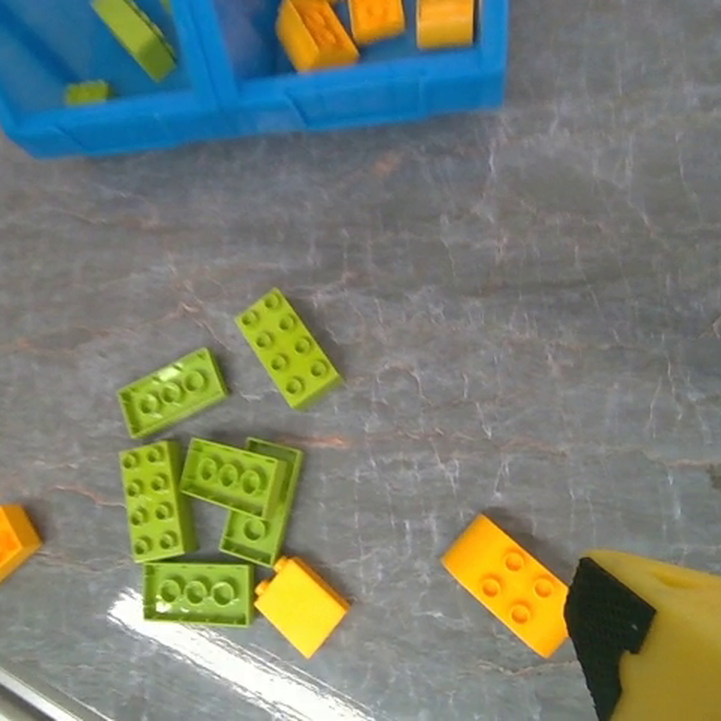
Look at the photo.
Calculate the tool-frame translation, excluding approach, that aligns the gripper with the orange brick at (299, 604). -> Right 1 cm, down 17 cm.
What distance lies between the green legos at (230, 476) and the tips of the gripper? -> Approx. 24 cm.
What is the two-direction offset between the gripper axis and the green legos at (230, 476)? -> Left 3 cm, down 13 cm.
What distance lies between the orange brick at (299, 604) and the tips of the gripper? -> Approx. 23 cm.
